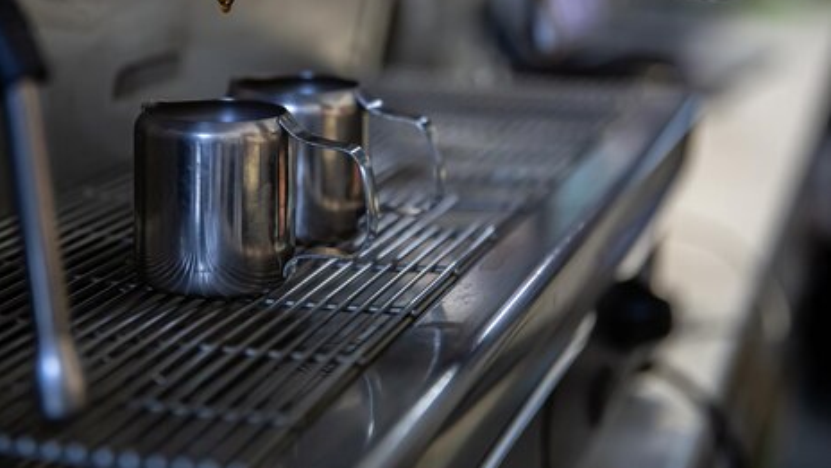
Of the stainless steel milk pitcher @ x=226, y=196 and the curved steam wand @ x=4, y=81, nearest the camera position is the curved steam wand.
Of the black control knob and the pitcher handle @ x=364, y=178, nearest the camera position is the pitcher handle.
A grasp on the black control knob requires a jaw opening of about 0.037 m.
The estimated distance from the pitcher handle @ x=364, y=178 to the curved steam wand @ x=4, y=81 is 0.245 m.
